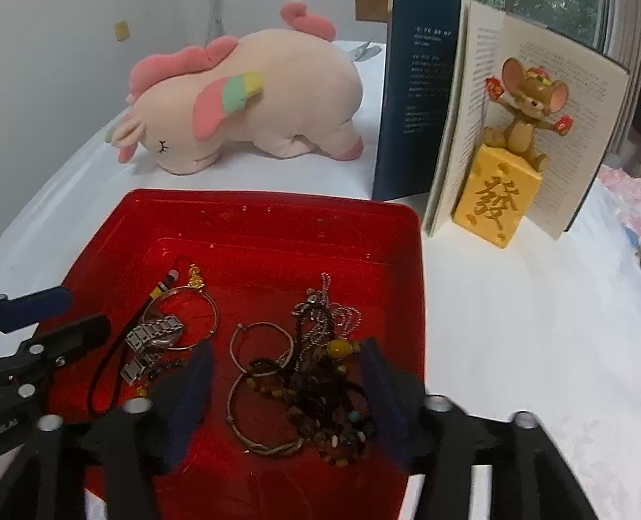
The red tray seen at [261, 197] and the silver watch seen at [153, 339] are 134 millimetres apart.
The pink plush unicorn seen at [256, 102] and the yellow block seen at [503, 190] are 254 millimetres apart.
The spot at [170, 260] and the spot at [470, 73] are 301 millimetres apart.
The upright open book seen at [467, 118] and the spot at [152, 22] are 1670 millimetres apart.
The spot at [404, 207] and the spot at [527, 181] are 130 millimetres apart.
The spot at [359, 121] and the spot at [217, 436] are 427 millimetres apart.
